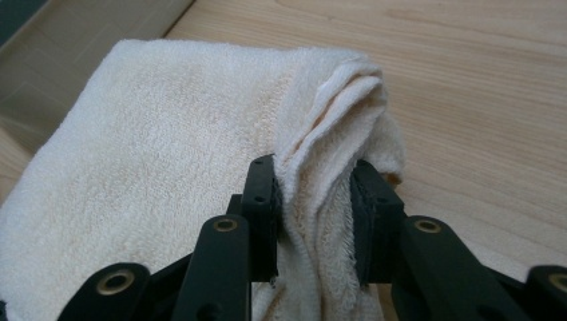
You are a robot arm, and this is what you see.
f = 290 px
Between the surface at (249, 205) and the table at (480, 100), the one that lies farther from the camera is the table at (480, 100).
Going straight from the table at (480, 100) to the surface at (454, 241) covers 10 centimeters.
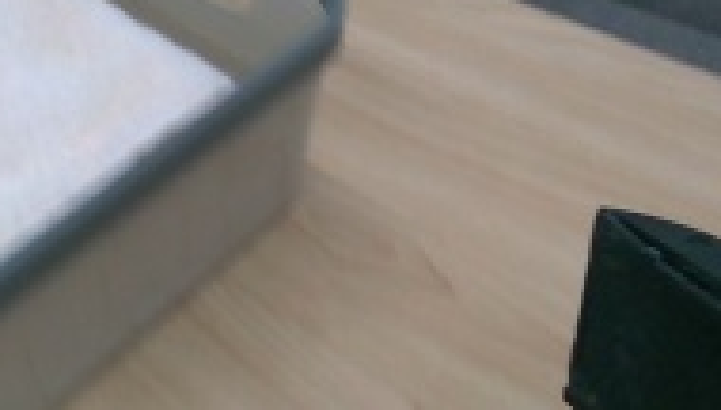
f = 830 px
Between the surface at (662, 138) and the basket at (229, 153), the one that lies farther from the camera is the surface at (662, 138).
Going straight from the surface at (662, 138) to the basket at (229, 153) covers 21 centimeters.
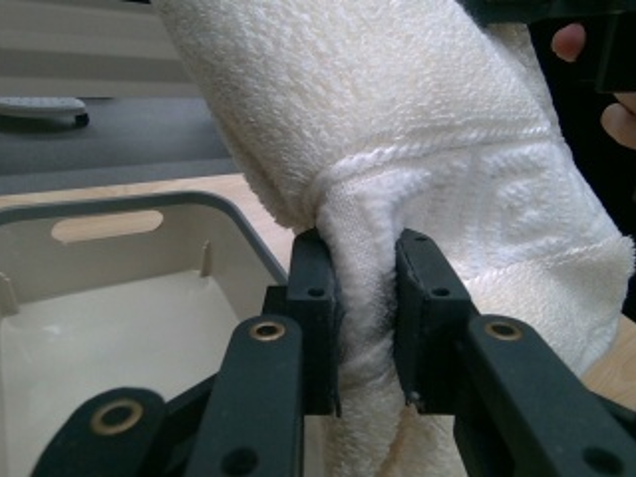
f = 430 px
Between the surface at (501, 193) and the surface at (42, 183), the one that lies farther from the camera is the surface at (42, 183).
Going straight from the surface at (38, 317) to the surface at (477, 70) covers 36 centimeters.
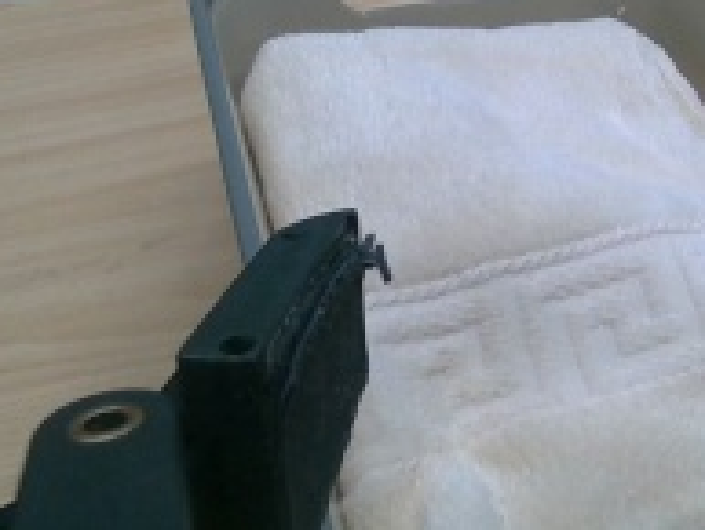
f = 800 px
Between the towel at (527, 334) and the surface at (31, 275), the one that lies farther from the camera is the surface at (31, 275).
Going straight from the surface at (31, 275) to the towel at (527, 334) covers 19 centimeters.
